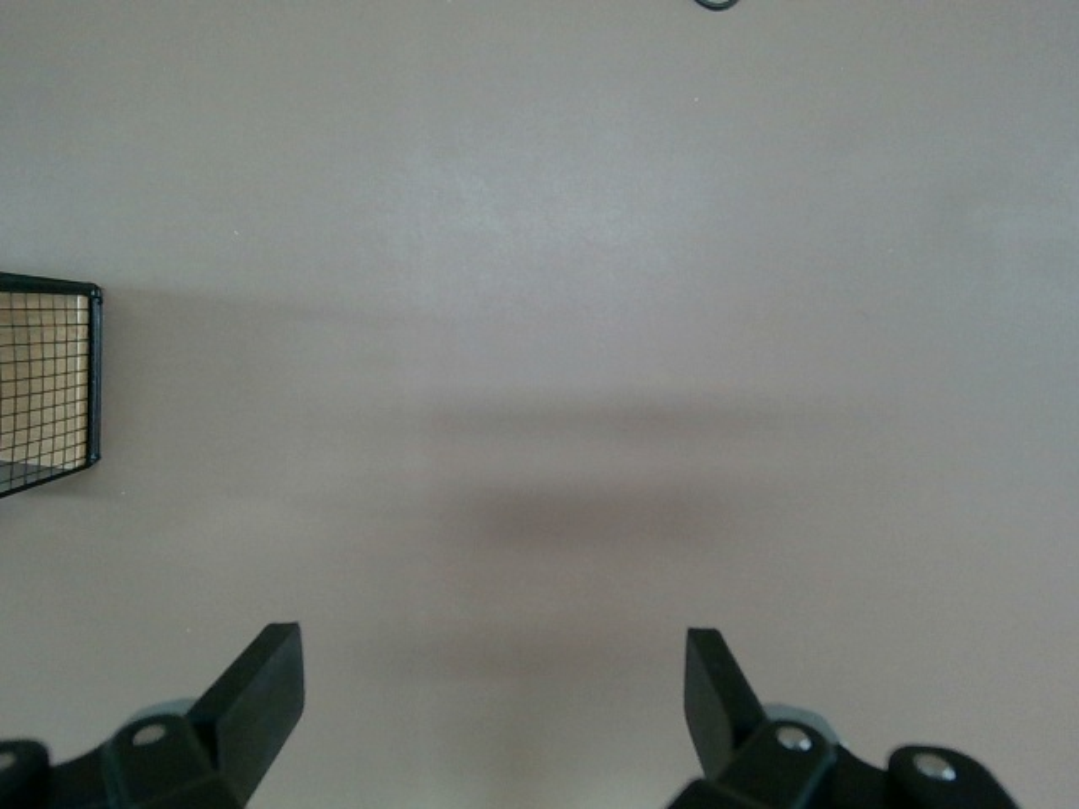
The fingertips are 40 cm off the table.
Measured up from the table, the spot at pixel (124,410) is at 0 cm.
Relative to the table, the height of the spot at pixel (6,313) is 4 cm.
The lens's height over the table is 55 cm.
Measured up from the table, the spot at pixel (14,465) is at 4 cm.
